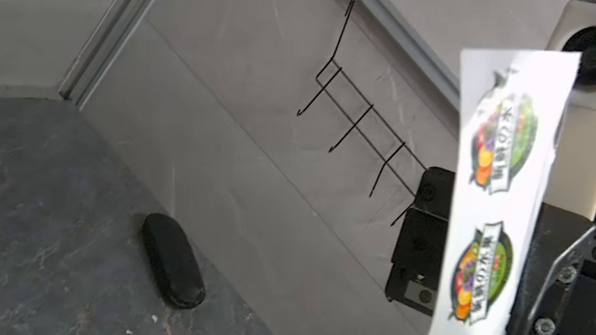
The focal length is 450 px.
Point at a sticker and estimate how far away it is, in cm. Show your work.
Position in the image: (485, 261)
Endpoints: (459, 320), (502, 226)
Size in pixels = √((502 − 459)² + (320 − 226)²) = 103 px
True size ≈ 2.1 cm
Depth = focal length × true size / size in pixels = 450 × 2.1 / 103 = 9.2 cm
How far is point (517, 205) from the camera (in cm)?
9.5
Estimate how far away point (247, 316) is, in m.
0.750
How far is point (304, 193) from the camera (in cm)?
78.3
